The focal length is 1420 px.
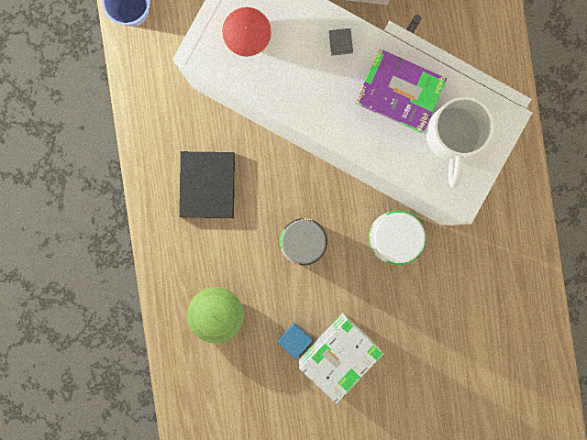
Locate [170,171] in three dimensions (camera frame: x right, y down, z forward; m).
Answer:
(-0.177, -0.069, 2.045)

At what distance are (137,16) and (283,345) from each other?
514 millimetres

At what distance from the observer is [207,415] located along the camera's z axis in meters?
2.041

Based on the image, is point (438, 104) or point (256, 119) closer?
point (438, 104)

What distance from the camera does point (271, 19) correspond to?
177.4 cm

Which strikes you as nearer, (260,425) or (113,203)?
(260,425)

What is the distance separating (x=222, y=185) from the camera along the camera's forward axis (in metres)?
2.022

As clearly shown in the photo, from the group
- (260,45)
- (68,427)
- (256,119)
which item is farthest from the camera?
(68,427)

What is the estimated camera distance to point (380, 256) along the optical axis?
1.966 metres

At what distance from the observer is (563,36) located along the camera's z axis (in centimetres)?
273.5

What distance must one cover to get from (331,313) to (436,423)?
21.7cm

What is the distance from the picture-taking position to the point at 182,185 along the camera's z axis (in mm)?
2022

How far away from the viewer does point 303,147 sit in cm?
200.7

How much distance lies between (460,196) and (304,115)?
0.717 ft

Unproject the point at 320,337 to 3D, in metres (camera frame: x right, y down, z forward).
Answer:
(0.038, 0.167, 2.013)

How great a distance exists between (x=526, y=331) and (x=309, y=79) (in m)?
0.532

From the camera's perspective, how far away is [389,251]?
76.69 inches
